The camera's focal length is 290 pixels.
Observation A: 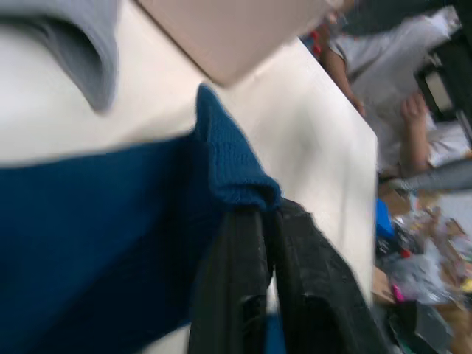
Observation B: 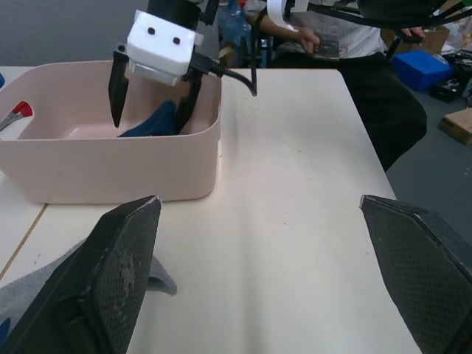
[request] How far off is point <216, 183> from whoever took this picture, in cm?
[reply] About 33.7 centimeters.
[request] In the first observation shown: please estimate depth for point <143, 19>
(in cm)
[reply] About 21.6 centimeters.
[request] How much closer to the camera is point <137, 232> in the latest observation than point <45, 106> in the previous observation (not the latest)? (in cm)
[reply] 5.5 centimeters.
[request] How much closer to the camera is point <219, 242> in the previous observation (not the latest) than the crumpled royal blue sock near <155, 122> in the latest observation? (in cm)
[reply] 27.6 centimeters.
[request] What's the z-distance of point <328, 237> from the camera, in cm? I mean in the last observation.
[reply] About 28.1 centimeters.
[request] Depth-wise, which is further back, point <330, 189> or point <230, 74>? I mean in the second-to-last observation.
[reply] Point <330, 189>.
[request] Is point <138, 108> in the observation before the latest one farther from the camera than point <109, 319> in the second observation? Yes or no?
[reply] Yes.
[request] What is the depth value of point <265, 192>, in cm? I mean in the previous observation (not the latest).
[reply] About 8.1 centimeters.
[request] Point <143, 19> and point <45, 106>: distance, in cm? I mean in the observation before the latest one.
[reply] About 12.1 centimeters.
